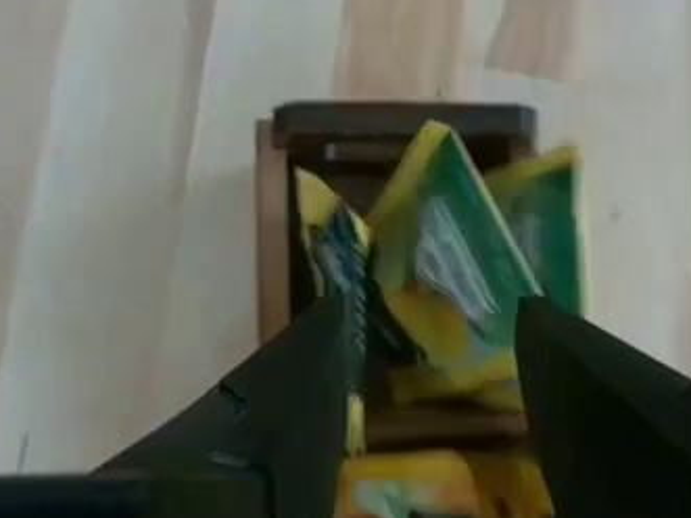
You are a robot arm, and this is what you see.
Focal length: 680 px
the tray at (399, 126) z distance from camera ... 7 inches
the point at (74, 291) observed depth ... 9 inches
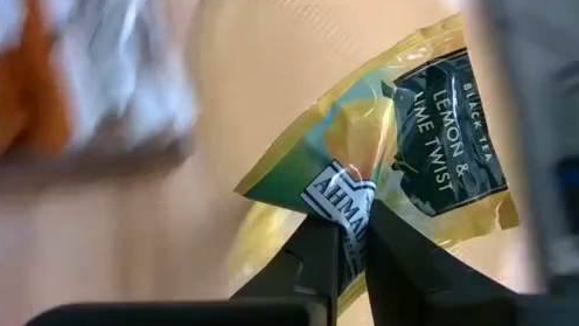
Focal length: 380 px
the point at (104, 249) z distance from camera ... 7 inches
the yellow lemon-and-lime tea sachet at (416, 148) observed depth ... 4 inches
